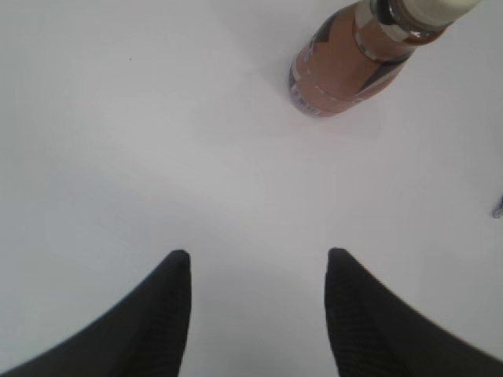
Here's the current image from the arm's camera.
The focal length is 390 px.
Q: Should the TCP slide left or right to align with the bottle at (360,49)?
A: right
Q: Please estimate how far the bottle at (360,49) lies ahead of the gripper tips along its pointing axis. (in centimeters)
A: around 11.5 cm
